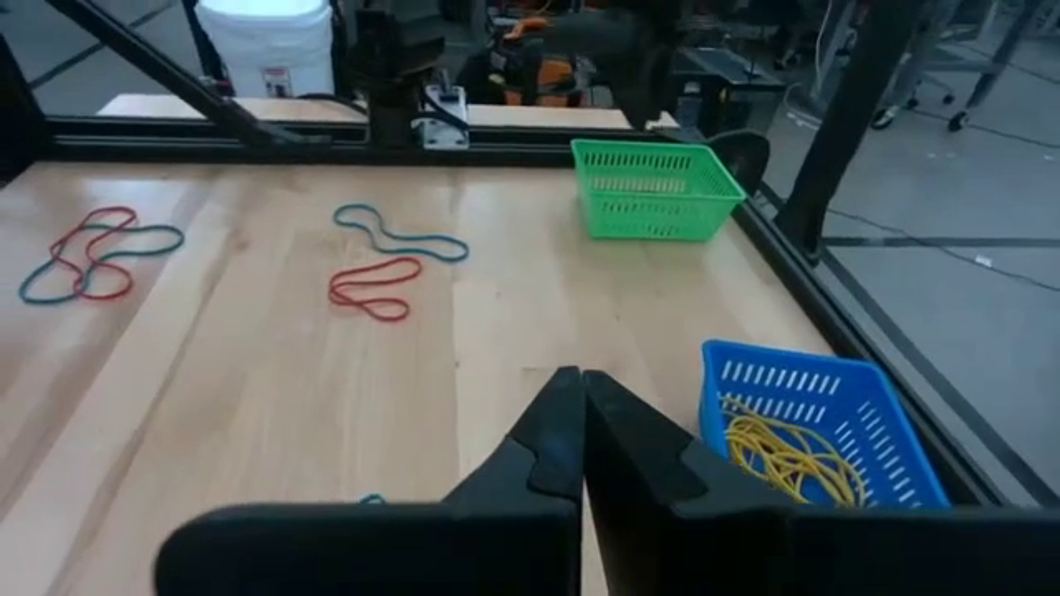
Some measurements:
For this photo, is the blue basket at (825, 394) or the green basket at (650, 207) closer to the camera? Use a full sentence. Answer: Of the blue basket at (825, 394) and the green basket at (650, 207), nearest the camera position is the blue basket.
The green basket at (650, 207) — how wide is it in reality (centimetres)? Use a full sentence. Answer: For the green basket at (650, 207), the width is 15.5 cm.
